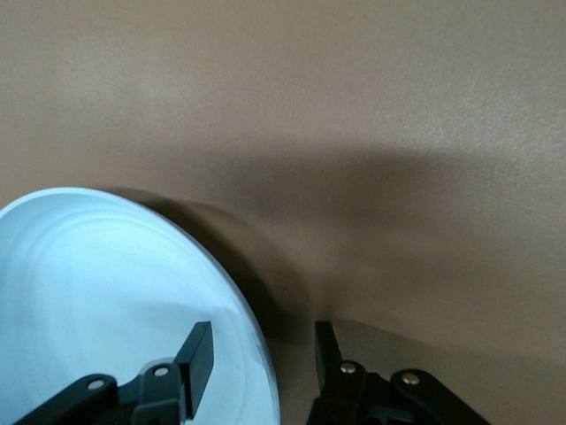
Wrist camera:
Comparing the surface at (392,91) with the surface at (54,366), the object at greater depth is the surface at (54,366).
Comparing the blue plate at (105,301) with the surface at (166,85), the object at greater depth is the blue plate at (105,301).
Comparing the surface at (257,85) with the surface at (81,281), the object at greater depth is the surface at (81,281).
